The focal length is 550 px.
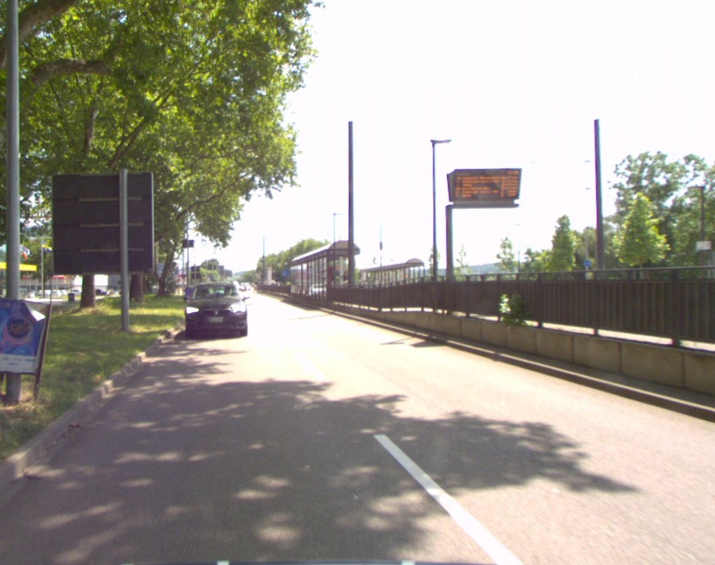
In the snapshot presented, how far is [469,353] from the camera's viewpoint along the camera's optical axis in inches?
463

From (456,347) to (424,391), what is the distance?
4.16m

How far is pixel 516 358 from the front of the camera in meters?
10.9

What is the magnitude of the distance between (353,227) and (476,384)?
1783cm

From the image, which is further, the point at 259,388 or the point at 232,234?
the point at 232,234

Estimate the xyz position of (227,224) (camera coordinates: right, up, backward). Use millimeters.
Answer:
(-14586, 6332, -58401)

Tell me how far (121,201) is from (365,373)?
10087mm

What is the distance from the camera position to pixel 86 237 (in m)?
15.7

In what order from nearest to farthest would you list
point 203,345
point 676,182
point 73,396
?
point 73,396 → point 203,345 → point 676,182

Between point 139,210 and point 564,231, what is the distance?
56093 mm

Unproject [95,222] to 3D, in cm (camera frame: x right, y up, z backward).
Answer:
(-826, 191, -1580)

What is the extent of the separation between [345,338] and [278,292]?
41.1m

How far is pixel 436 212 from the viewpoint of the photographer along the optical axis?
1558 cm

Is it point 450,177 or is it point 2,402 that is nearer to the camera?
point 2,402

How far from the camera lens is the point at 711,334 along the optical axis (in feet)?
23.5

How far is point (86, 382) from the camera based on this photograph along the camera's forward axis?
7789mm

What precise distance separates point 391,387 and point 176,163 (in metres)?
27.0

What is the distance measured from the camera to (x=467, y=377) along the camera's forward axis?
9.61m

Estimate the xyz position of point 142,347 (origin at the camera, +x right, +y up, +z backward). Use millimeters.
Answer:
(-5256, -1573, -12404)

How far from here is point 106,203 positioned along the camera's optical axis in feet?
51.8

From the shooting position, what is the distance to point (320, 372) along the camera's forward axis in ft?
33.2

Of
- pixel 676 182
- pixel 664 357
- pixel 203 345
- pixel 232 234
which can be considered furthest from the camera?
pixel 676 182

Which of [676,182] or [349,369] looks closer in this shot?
[349,369]
